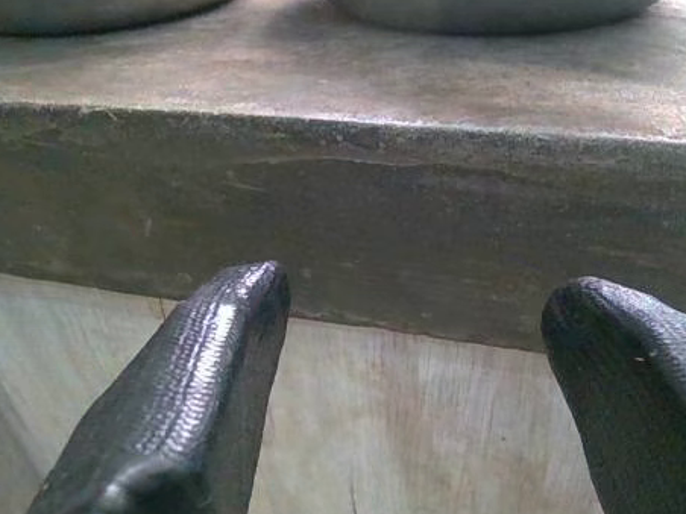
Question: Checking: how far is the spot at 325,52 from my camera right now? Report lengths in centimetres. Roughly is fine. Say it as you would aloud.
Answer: twenty-three centimetres

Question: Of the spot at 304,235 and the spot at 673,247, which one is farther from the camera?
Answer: the spot at 304,235

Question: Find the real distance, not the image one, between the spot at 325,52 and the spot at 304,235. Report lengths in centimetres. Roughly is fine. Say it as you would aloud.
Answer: eight centimetres

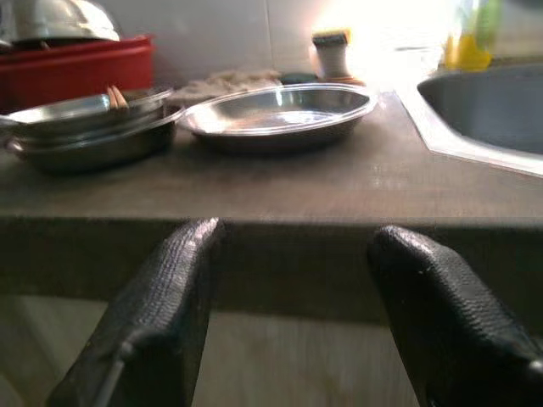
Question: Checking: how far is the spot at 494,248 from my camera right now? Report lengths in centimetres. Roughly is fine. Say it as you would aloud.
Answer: seventeen centimetres

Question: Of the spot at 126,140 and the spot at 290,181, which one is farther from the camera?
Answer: the spot at 126,140

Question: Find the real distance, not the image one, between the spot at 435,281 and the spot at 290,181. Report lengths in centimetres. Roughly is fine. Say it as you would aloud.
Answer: seventeen centimetres

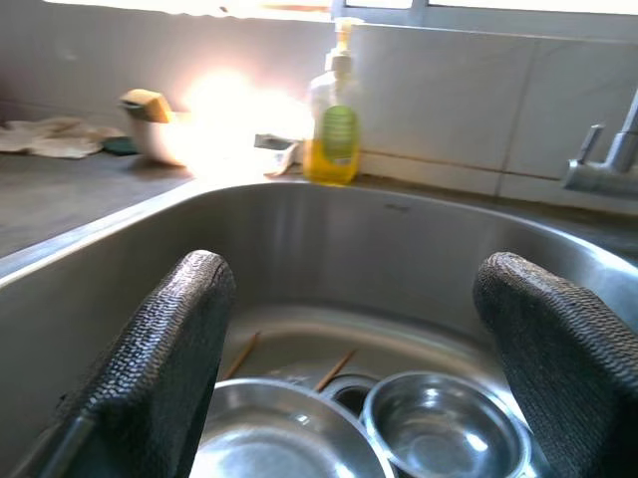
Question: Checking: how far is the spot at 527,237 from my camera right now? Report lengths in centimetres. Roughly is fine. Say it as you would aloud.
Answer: forty-four centimetres

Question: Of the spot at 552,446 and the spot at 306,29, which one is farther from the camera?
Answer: the spot at 306,29

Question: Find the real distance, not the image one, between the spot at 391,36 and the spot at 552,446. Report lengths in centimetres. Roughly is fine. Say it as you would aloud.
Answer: fifty-one centimetres

